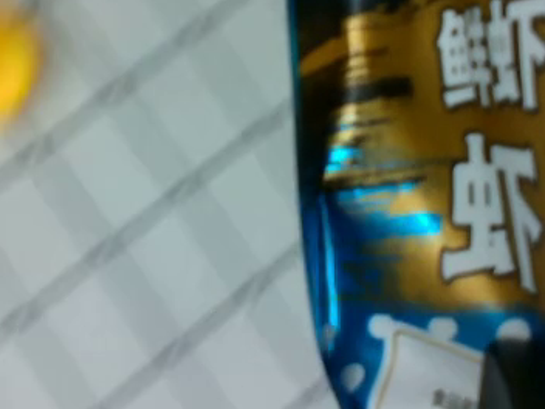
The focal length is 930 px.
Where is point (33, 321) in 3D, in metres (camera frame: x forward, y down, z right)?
(0.400, 0.050, -0.103)

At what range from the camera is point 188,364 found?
414 mm

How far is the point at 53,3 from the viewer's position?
0.402 metres

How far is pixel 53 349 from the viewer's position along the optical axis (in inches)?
15.83

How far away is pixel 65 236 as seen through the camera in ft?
1.324

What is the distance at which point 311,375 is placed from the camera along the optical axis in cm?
41.9

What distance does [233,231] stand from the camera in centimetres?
41.8

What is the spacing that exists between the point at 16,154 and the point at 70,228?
4.0 cm

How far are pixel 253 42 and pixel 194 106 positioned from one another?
40 millimetres

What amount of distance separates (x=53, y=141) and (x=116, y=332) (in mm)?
88

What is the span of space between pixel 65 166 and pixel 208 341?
100 millimetres

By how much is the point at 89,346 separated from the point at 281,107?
135 mm

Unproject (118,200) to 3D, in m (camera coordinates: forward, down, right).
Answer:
(0.409, -0.002, -0.068)

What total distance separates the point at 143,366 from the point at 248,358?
4.7 centimetres

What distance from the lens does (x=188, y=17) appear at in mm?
414

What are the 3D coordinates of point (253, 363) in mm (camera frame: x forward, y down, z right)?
(418, 70, -9)

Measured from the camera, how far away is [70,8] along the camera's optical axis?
15.89 inches

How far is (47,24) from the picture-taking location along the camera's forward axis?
0.401 metres
